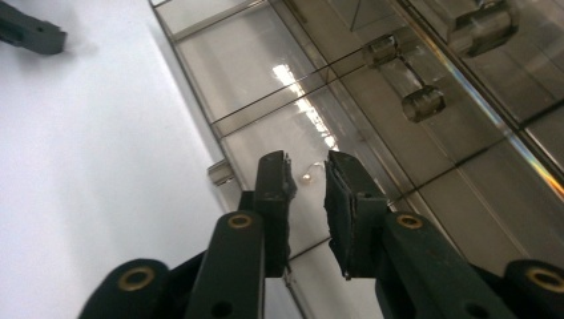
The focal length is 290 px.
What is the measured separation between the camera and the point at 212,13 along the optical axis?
7.22 inches

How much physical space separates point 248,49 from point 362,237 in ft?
0.451

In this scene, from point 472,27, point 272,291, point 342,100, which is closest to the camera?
point 472,27

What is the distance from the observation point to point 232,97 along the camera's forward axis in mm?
162

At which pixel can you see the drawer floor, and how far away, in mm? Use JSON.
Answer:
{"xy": [253, 80], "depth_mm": 165}

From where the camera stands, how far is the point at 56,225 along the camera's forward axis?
144mm

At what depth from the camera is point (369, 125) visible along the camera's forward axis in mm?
153

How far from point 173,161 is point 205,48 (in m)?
0.072

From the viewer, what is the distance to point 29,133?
0.161m

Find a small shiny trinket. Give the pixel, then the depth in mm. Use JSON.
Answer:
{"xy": [307, 176], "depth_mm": 146}

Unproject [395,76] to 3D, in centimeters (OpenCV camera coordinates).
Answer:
(4.1, -3.0, 10.4)

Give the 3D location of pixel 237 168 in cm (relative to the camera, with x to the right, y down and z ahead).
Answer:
(-2.3, 0.5, 14.9)

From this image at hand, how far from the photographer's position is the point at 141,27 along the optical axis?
0.182 meters

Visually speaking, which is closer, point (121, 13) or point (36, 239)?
point (36, 239)

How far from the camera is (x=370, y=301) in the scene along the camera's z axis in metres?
0.128

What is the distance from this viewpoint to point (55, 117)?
164mm

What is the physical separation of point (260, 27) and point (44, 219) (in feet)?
0.519

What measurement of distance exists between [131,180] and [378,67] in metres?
0.130
